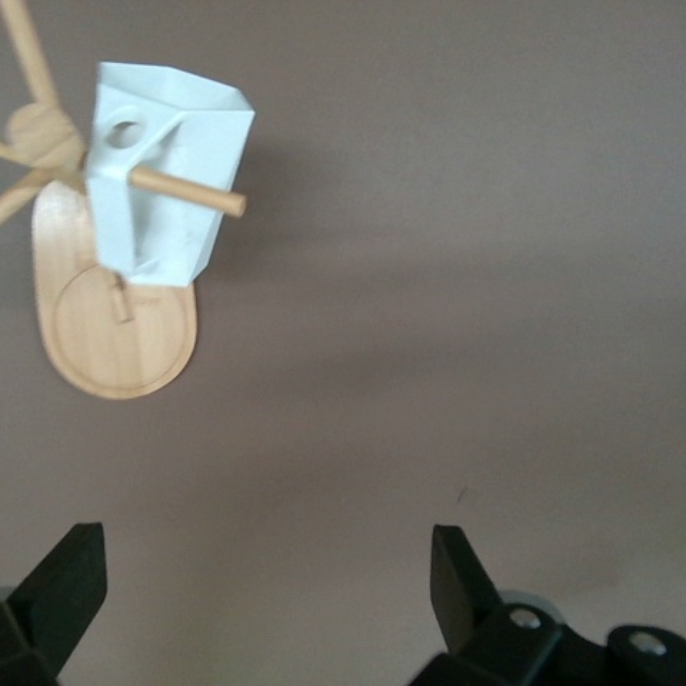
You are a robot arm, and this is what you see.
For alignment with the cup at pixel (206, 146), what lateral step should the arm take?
0.039 m to the left

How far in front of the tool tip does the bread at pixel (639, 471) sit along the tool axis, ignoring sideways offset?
not in this picture

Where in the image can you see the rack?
(115, 322)

